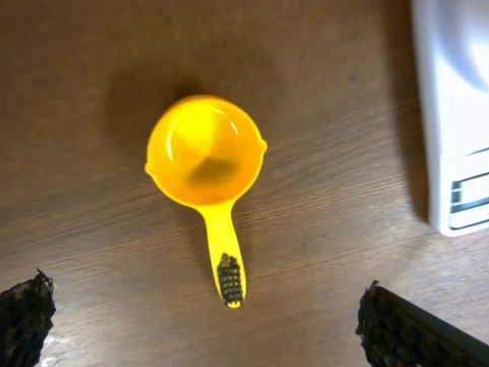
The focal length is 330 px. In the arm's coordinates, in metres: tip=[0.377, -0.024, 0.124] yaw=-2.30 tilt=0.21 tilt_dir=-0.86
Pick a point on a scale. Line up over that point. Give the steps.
Scale: pixel (474, 34)
Going straight down, the gripper lands at: (204, 195)
Offset right in the image ≈ 0.140 m
Offset up in the image ≈ 0.091 m
Image right, in the arm's axes = (cos(yaw), sin(yaw)) = (cos(-2.30), sin(-2.30)) = (-0.666, -0.746)
Image up, in the arm's axes = (-sin(yaw), cos(yaw)) = (0.746, -0.666)
Move = offset right × image right + offset up × image up = 0.140 × (-0.666, -0.746) + 0.091 × (0.746, -0.666) = (-0.025, -0.165) m
New position = tip + move = (0.377, -0.024) + (-0.025, -0.165) = (0.352, -0.189) m
Distance to move = √((-0.025)² + (-0.165)²) = 0.167 m
Lined up already (within 0.02 m)? 0.167 ≥ 0.02, so no
